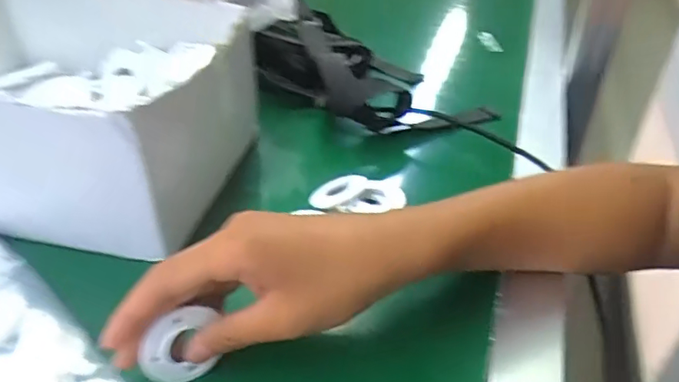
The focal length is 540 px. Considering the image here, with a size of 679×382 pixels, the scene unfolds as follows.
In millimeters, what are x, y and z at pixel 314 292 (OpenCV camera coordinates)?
(-12, 50, 263)

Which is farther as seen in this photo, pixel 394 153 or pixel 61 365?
pixel 394 153

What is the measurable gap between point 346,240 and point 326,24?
1.419ft

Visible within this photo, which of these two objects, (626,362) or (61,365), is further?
(626,362)

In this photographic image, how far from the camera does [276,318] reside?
0.868 feet

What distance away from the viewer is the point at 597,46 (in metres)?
0.609

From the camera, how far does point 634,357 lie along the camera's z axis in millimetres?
1183

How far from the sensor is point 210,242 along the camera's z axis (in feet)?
0.852

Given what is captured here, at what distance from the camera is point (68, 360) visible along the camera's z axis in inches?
10.48

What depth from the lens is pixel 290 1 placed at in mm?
514

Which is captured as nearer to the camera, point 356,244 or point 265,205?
point 356,244

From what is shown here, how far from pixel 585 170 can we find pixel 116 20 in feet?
1.303

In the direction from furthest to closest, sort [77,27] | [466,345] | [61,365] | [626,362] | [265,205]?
[626,362], [265,205], [77,27], [466,345], [61,365]

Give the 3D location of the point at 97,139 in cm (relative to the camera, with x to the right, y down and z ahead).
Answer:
(-15.8, -3.4, 35.3)

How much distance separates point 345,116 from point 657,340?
1.017 meters

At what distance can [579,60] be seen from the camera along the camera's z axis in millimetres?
601

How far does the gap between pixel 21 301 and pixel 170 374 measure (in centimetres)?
9.4

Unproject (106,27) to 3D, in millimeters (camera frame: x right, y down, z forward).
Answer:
(-203, -143, 471)

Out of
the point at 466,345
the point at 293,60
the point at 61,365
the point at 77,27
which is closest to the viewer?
the point at 61,365

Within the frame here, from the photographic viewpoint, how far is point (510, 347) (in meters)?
0.359

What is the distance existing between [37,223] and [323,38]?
34.9 centimetres

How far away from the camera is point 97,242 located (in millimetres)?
368

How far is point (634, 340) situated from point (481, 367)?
1049 millimetres
